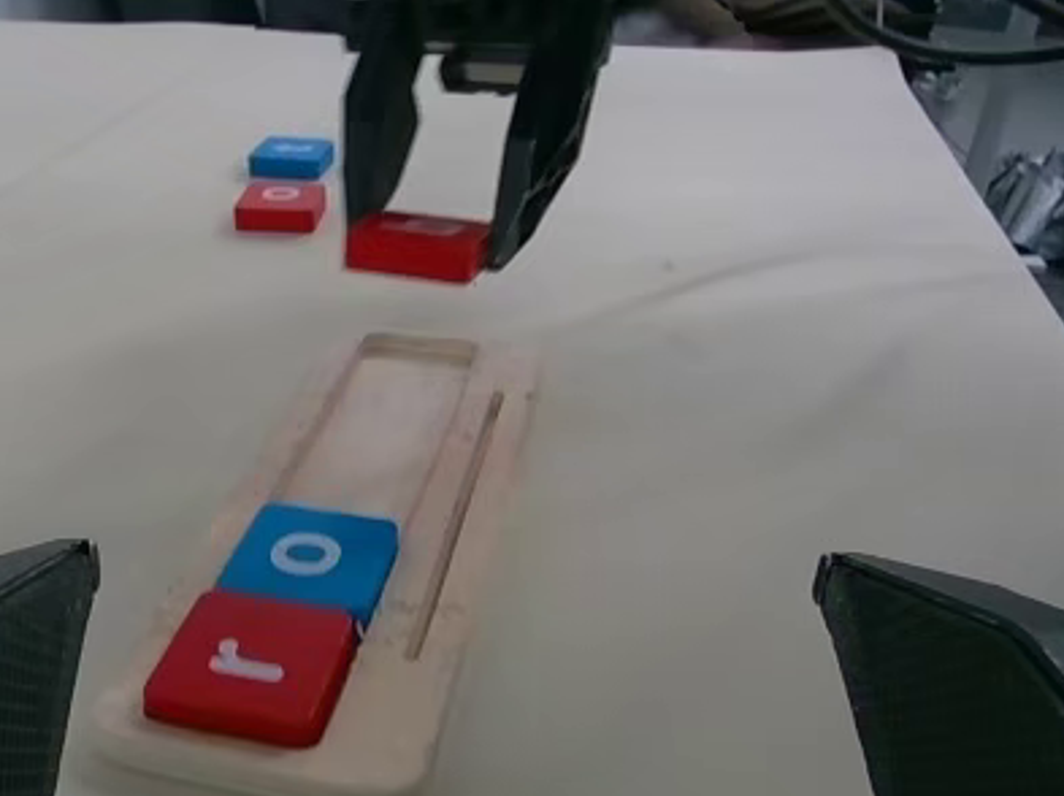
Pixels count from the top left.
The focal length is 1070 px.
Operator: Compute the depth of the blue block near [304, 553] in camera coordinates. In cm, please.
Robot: 20.3 cm
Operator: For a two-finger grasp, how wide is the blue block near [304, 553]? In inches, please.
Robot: 1.1 in
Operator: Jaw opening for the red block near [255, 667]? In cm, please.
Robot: 3.0 cm
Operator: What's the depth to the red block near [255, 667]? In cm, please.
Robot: 17.8 cm
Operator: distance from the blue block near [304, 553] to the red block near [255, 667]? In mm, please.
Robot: 32 mm
